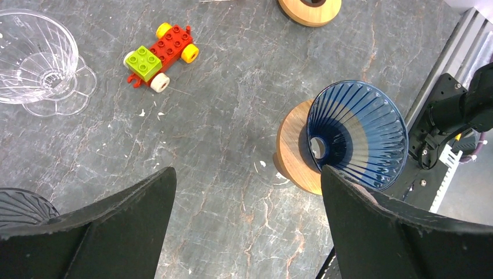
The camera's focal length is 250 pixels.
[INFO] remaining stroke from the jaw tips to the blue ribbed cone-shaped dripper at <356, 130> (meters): 0.09
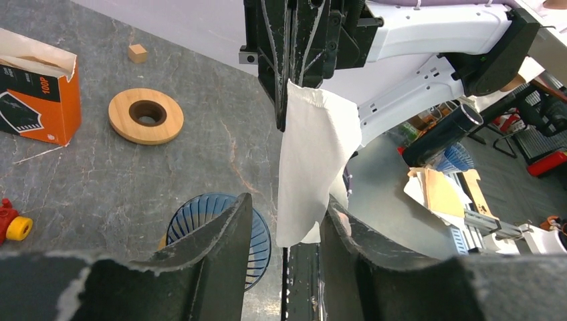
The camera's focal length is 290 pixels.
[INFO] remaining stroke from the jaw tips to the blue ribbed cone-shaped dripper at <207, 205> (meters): 0.07
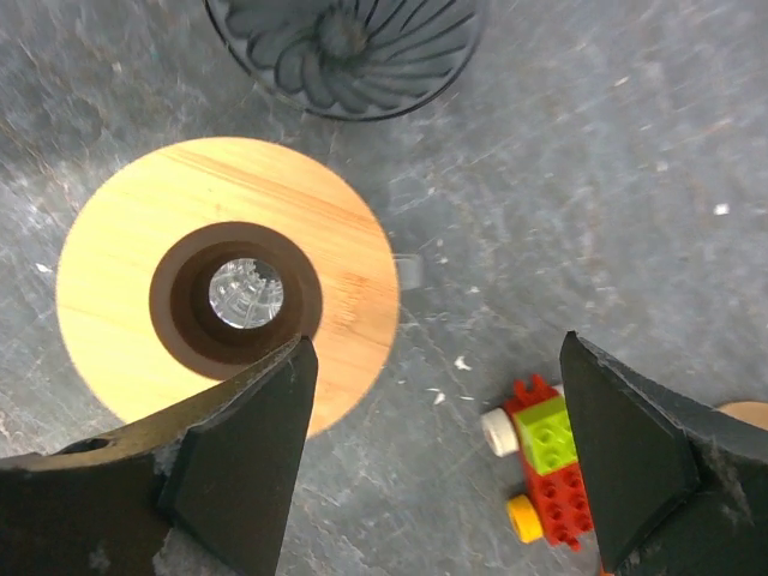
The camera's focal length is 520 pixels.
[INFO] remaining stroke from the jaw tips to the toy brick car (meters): 0.04
